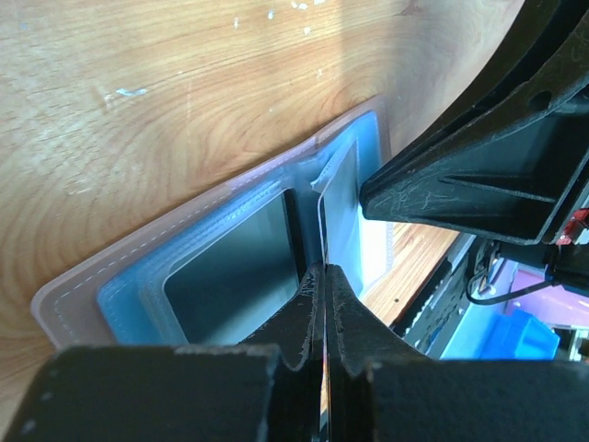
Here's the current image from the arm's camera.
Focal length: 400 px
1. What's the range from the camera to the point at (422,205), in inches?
6.7
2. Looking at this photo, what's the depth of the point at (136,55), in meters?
0.096
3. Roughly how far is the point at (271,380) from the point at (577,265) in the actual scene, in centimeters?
47.7
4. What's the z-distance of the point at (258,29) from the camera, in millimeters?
121
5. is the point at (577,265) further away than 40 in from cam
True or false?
False
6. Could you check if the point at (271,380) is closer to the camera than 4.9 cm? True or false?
True
